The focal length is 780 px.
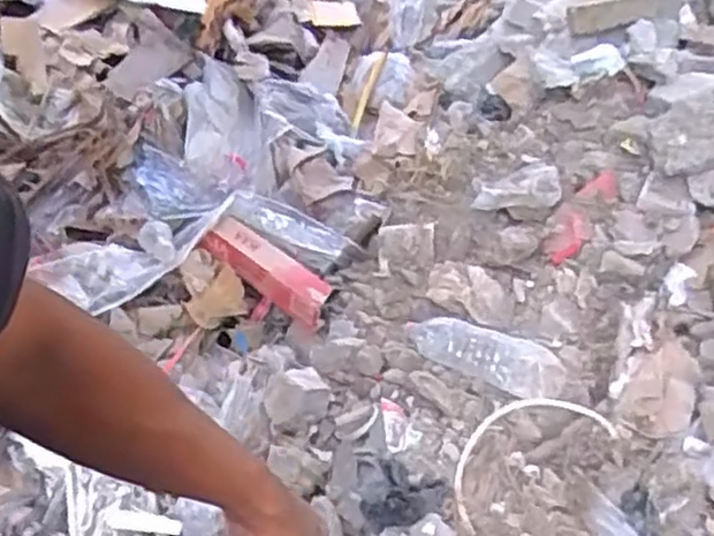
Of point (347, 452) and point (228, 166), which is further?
point (228, 166)

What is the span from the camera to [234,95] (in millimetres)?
2013

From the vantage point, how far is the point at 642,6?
192.7cm

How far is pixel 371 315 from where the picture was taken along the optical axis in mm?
1568

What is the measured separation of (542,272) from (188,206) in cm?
77.6

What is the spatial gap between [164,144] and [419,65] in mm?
813

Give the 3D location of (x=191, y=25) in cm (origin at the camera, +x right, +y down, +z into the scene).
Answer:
(-44.7, -65.3, 210.7)

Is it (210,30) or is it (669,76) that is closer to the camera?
(669,76)

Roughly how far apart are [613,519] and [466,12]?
1611 mm

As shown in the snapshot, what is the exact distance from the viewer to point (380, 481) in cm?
122.9

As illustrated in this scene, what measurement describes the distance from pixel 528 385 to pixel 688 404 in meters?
0.260

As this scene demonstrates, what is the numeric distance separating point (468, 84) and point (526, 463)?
1.112 m

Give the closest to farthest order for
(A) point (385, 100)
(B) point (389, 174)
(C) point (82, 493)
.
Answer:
(C) point (82, 493) < (B) point (389, 174) < (A) point (385, 100)

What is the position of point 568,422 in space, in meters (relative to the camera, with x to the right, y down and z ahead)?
(0.350, 0.256, 1.306)

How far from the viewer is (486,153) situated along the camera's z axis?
1.790 metres

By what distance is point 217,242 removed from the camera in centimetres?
165.1

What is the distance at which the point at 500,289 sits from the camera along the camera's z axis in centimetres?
156.8

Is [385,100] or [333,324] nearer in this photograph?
[333,324]

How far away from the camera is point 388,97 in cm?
206.3

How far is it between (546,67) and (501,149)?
278 mm

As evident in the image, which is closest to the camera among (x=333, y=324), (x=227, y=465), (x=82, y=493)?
(x=227, y=465)

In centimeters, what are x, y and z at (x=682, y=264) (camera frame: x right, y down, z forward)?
(63.8, -0.7, 155.0)

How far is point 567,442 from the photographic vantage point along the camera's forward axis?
1.319 m
